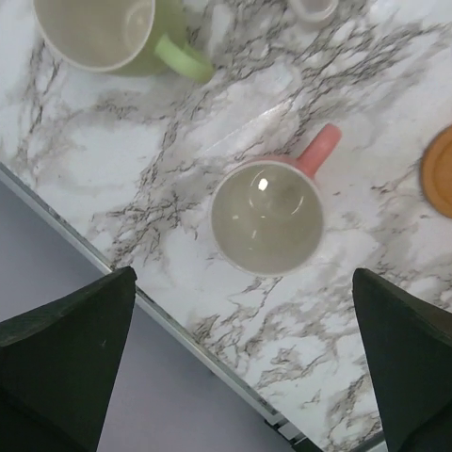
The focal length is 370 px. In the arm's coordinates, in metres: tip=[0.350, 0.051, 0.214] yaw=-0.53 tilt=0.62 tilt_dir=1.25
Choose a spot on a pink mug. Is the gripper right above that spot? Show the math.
Pink mug: at (266, 204)
Spot straight below the gripper: (284, 193)
Gap right in the image ≈ -0.015 m
Gap up in the image ≈ -0.011 m
Image right, in the arm's axes = (cos(yaw), sin(yaw)) = (cos(-0.53), sin(-0.53)) = (0.863, -0.506)
Image up, in the arm's axes = (-sin(yaw), cos(yaw)) = (0.506, 0.863)
Move = gap right × image right + gap up × image up = -0.015 × (0.863, -0.506) + (-0.011) × (0.506, 0.863) = (-0.019, -0.002) m
Goal = tip + move = (0.350, 0.051) + (-0.019, -0.002) = (0.331, 0.049) m
Distance to move = √((-0.019)² + (-0.002)²) = 0.019 m
Lined up (within 0.02 m)? 0.019 < 0.02, so yes
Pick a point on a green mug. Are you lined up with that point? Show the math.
Green mug: at (116, 37)
Spot straight below the gripper: (284, 193)
Gap right in the image ≈ -0.133 m
Gap up in the image ≈ 0.128 m
Image right, in the arm's axes = (cos(yaw), sin(yaw)) = (cos(-0.53), sin(-0.53)) = (0.863, -0.506)
Image up, in the arm's axes = (-sin(yaw), cos(yaw)) = (0.506, 0.863)
Move = gap right × image right + gap up × image up = -0.133 × (0.863, -0.506) + 0.128 × (0.506, 0.863) = (-0.050, 0.178) m
Goal = tip + move = (0.350, 0.051) + (-0.050, 0.178) = (0.300, 0.229) m
Distance to move = √((-0.050)² + 0.178²) = 0.185 m
Lined up (within 0.02 m)? 0.185 ≥ 0.02, so no
